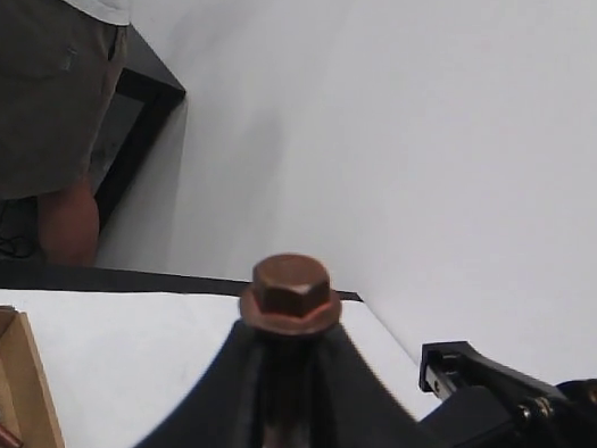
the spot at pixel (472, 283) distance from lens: 824 mm
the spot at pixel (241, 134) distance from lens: 1163 mm
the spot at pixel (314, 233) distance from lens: 1029 mm
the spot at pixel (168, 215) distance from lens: 1338 mm
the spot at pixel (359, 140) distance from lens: 957 mm
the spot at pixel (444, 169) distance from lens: 852 mm
